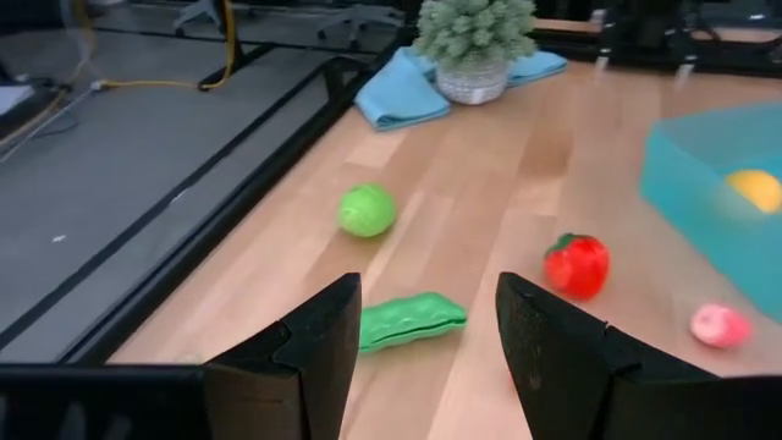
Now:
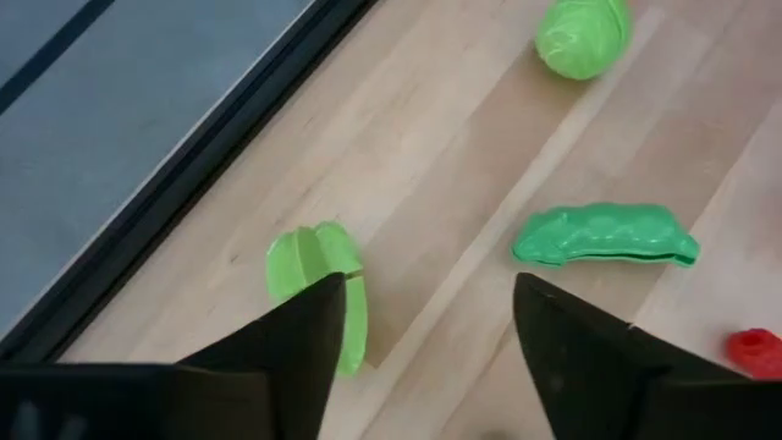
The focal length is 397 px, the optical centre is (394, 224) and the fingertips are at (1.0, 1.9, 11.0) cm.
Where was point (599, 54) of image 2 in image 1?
[372, 217]
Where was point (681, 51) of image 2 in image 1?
[438, 209]
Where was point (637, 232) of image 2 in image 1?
[421, 313]
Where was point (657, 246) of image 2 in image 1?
[438, 318]
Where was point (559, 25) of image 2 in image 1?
[345, 206]
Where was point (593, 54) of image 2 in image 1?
[369, 218]
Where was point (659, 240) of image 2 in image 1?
[438, 314]
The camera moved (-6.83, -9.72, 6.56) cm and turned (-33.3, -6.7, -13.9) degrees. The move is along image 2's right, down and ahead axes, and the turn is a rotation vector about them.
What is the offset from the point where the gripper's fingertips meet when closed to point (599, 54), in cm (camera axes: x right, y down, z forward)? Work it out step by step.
Same point in image 1: (372, 217)
Lens distortion: small
With the camera's turn undone = (372, 217) rotated by (33.3, 6.7, 13.9) degrees = (455, -45)
Disparity in x = 455 - 599 = -144 px
Pixels from centre = 455 - 394 = 61 px
Depth = (focal length * move right - pixels from centre * move ahead) / disparity = (397 * (-6.83) - 61 * 6.56) / (-144) = (-2711.51 - 400.16) / (-144) = -3111.67 / (-144) = 21.6 cm
Right of the camera ≈ 11.3 cm
Down from the camera ≈ -9.3 cm
Offset = (right, down, depth) - fingertips = (11.3, -9.3, 21.6) - (1.0, 1.9, 11.0) = (10.3, -11.2, 10.6) cm
Between the fingers? no
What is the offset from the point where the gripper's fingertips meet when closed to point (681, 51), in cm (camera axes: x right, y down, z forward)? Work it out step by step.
Same point in image 1: (438, 209)
Lens distortion: small
With the camera's turn undone = (438, 209) rotated by (33.3, 6.7, 13.9) degrees = (538, -38)
Disparity in x = 538 - 681 = -143 px
Pixels from centre = 538 - 394 = 144 px
Depth = (focal length * move right - pixels from centre * move ahead) / disparity = (397 * (-6.83) - 144 * 6.56) / (-143) = (-2711.51 - 944.64) / (-143) = -3656.15 / (-143) = 25.6 cm
Right of the camera ≈ 18.7 cm
Down from the camera ≈ -11.3 cm
Offset = (right, down, depth) - fingertips = (18.7, -11.3, 25.6) - (1.0, 1.9, 11.0) = (17.7, -13.2, 14.6) cm
Between the fingers? no
